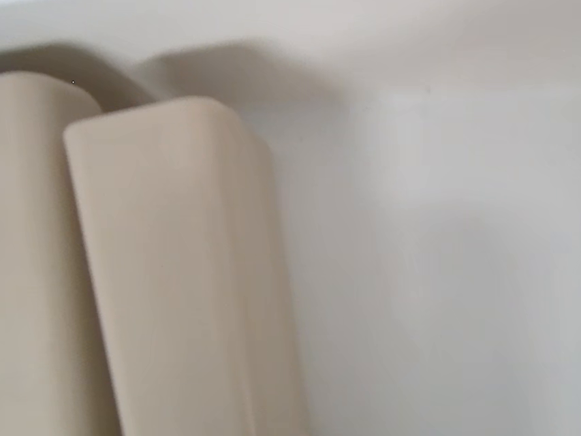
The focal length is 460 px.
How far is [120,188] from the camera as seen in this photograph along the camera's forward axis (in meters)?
0.081

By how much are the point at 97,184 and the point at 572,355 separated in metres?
0.094

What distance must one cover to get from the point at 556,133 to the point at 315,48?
0.051 m

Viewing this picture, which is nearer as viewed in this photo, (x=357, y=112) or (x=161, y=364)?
(x=161, y=364)

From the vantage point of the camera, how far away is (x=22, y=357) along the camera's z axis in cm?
8.6

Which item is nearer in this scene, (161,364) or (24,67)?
(161,364)

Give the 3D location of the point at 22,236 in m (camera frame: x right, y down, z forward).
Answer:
(-0.043, 0.004, 0.087)

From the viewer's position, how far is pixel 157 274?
0.079 metres

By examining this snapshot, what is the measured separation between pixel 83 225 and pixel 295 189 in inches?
1.69

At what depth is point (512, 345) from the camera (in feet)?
0.292

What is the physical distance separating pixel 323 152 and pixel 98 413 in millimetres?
65

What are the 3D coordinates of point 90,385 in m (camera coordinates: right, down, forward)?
(-0.034, 0.028, 0.085)

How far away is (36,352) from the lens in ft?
0.279

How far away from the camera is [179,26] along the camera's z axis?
0.085 metres

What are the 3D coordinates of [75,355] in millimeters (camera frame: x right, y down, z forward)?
(-35, 23, 85)

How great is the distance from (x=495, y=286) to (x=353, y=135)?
0.044 meters

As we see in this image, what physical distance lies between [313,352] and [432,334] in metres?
0.028

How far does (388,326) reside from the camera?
0.099 meters

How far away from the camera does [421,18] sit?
7.7 centimetres

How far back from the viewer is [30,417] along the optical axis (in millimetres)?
85

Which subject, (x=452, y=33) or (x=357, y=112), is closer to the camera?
(x=452, y=33)
